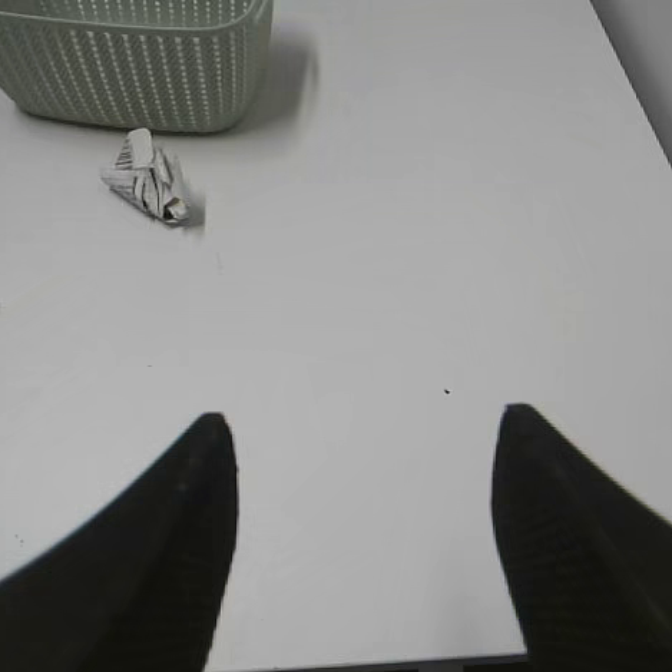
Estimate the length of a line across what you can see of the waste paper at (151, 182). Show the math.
True span ≈ 4.1 cm
Edges: (131, 202), (176, 158)
Span in pixels = √((176 − 131)² + (202 − 158)²) = 63 px
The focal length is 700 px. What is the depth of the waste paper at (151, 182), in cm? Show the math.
Distance from the camera = focal length × true span ÷ span in pixels = 700 × 4.1 ÷ 63 = 45.6 cm
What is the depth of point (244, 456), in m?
0.354
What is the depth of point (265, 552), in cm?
32.5
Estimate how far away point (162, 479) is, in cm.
9.3
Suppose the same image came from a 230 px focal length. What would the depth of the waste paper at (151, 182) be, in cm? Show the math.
Distance from the camera = focal length × true span ÷ span in pixels = 230 × 4.1 ÷ 63 = 15.0 cm
